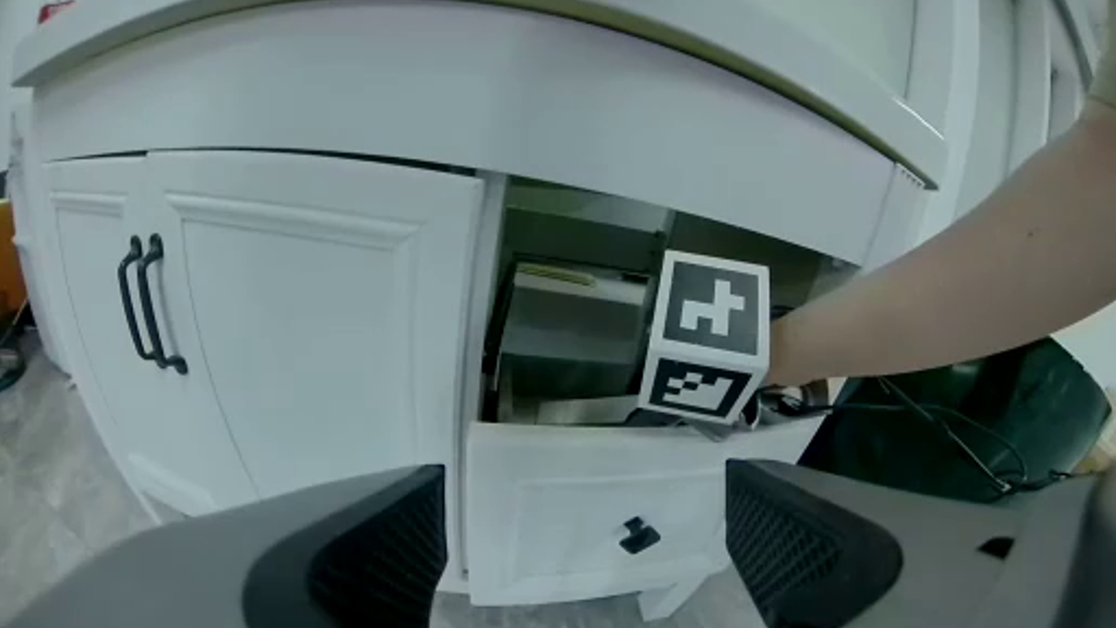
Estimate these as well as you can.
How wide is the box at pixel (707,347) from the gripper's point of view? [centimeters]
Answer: 6.0 centimeters
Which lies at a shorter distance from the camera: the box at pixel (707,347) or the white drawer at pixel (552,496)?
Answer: The box
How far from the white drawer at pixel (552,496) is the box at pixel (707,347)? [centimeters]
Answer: 14.8 centimeters
